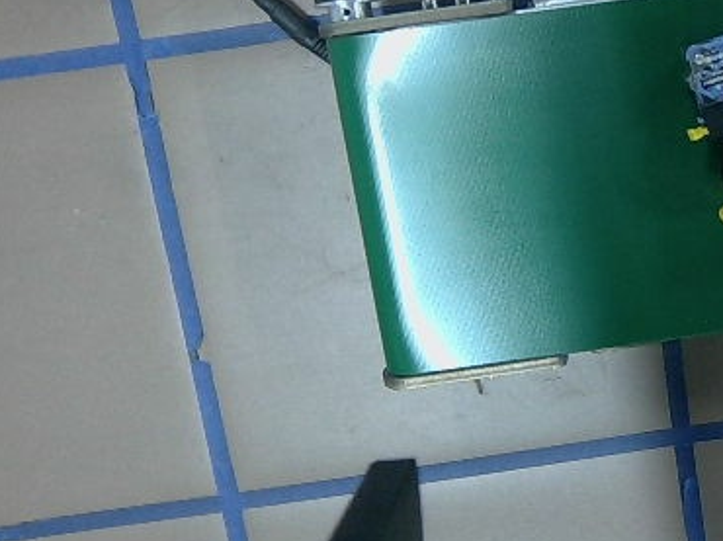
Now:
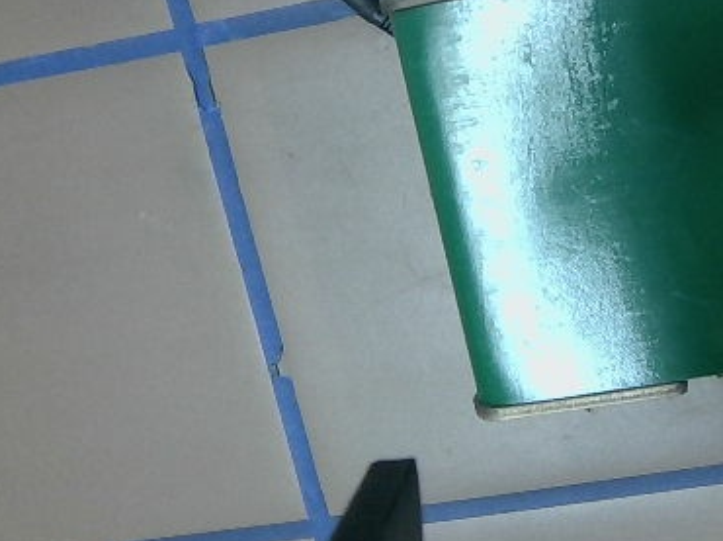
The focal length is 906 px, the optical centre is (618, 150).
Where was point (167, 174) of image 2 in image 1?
[103, 174]
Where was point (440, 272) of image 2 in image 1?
[354, 267]
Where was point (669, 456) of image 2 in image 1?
[550, 433]
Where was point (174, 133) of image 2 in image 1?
[113, 137]
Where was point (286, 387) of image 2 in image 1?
[204, 371]
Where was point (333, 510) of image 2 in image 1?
[243, 486]
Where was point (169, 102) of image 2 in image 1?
[110, 108]
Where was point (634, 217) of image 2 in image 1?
[528, 216]
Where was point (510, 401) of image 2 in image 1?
[416, 371]
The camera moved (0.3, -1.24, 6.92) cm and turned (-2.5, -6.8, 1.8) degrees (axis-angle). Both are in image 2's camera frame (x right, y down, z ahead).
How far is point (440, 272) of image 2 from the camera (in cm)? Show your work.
Match in image 1: (354, 267)
Lens distortion: small
Corrected for the turn = (354, 267) rotated by (2.5, 6.8, -1.8) degrees = (471, 231)
Parallax in y = 231 - 272 = -41 px
Pixels from centre = 231 - 150 = 81 px
Depth = (focal length * move down - pixels from centre * move ahead) / parallax = (906 * (-1.24) - 81 * 6.92) / (-41) = (-1123.44 - 560.52) / (-41) = -1683.96 / (-41) = 41.1 cm
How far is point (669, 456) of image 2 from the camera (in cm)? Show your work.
Match in image 1: (550, 433)
Lens distortion: small
Corrected for the turn = (550, 433) rotated by (2.5, 6.8, -1.8) degrees = (666, 390)
Parallax in y = 390 - 456 = -66 px
Pixels from centre = 390 - 150 = 240 px
Depth = (focal length * move down - pixels from centre * move ahead) / parallax = (906 * (-1.24) - 240 * 6.92) / (-66) = (-1123.44 - 1660.8) / (-66) = -2784.24 / (-66) = 42.2 cm
